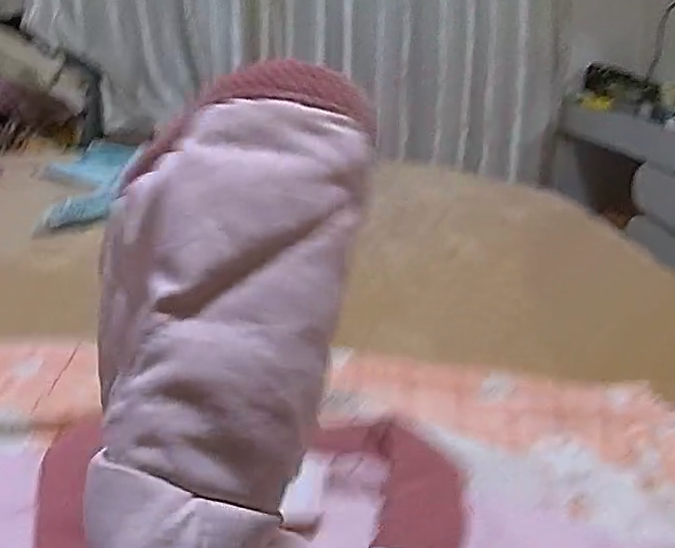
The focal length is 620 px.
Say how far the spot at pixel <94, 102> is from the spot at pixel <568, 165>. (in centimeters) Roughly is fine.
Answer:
204 cm
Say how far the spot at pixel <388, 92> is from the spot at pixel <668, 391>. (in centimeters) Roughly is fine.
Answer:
214 cm
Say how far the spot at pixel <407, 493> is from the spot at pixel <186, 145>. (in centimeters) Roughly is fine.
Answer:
26 cm
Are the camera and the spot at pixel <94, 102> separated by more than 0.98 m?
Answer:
Yes
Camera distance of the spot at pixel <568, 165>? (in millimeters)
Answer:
2681 mm
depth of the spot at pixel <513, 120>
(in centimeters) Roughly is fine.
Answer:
259 cm
